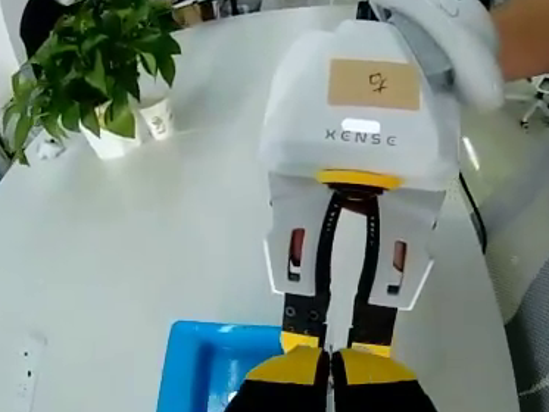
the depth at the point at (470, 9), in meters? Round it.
0.06
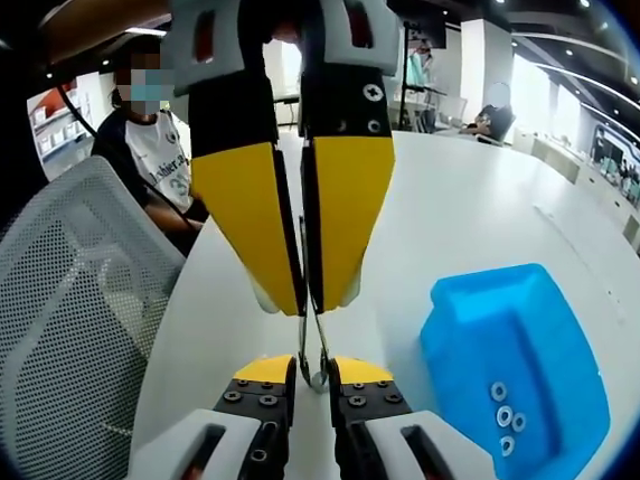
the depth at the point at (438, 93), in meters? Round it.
1.41
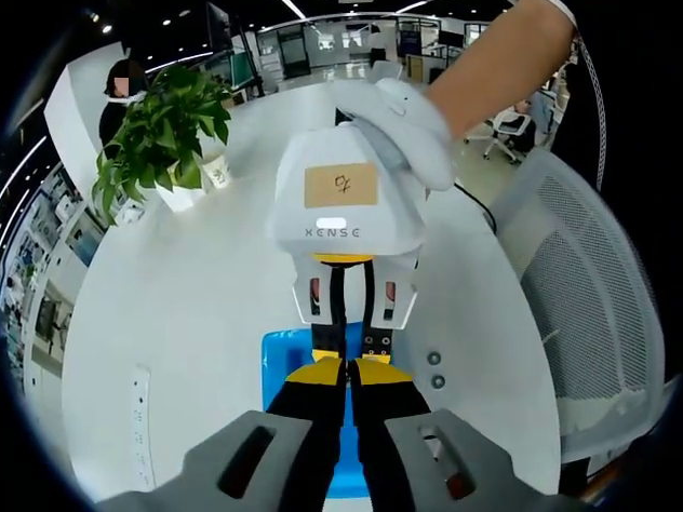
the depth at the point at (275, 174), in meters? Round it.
0.48
